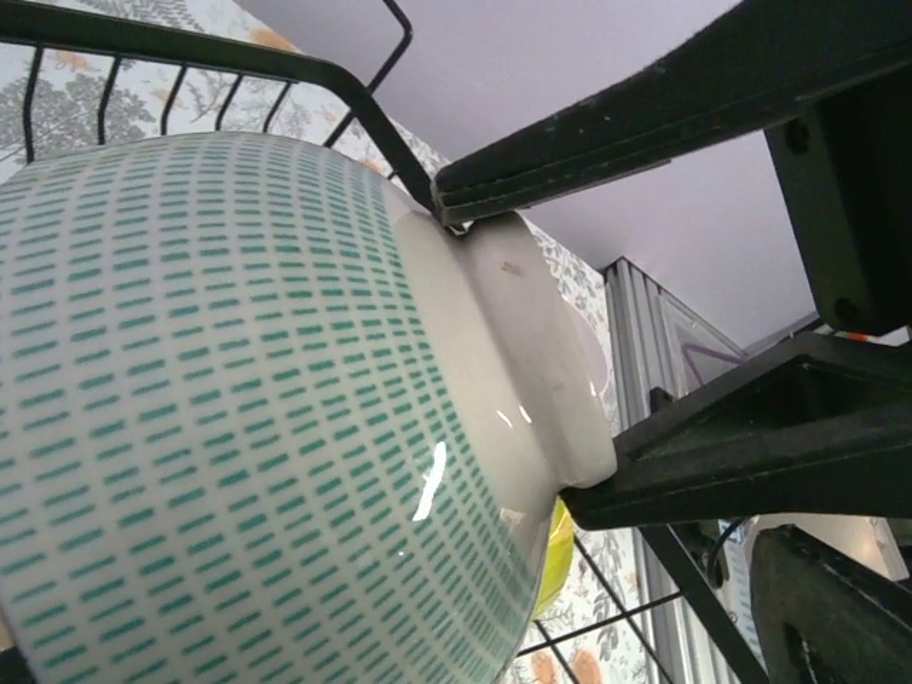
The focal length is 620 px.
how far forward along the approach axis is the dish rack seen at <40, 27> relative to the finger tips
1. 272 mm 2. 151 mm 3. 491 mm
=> 2
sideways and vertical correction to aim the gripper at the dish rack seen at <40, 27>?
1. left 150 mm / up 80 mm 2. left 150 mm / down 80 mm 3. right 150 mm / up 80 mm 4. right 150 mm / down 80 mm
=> 1
